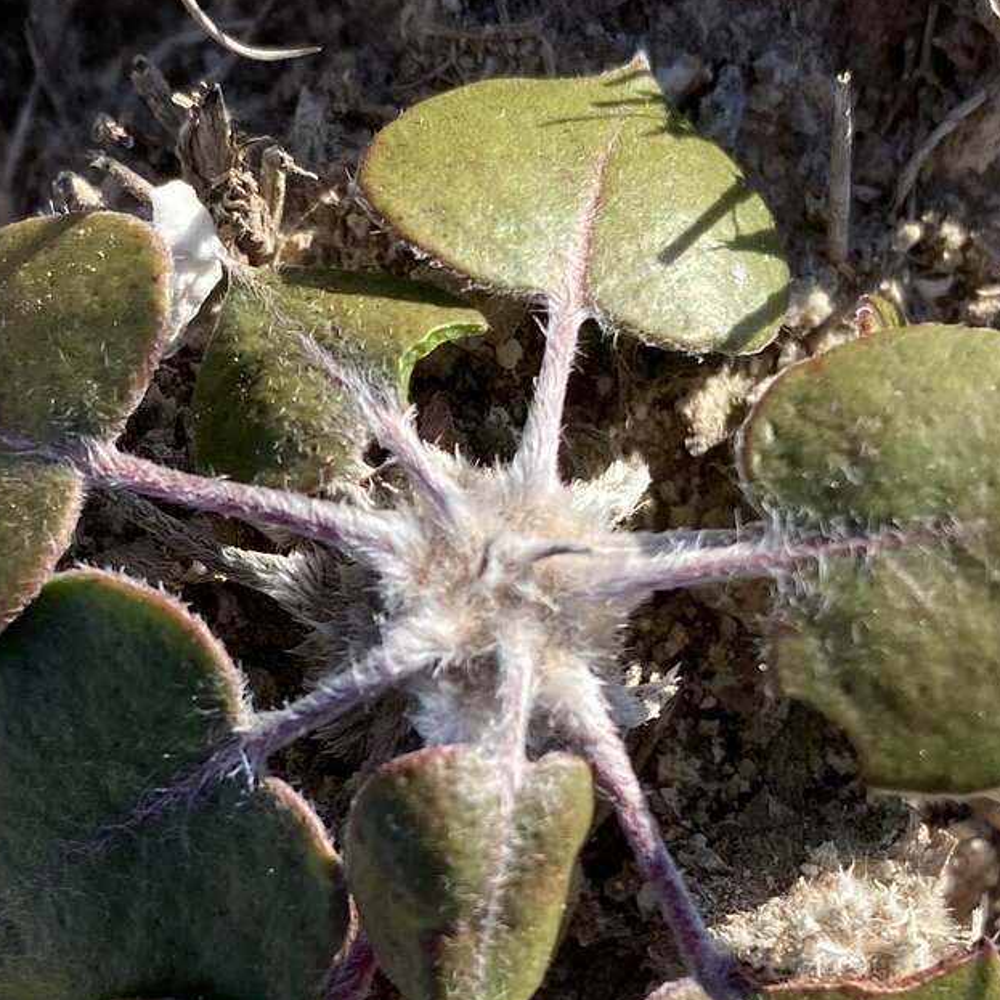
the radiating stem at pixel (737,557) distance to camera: 20 cm
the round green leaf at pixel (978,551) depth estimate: 19 cm
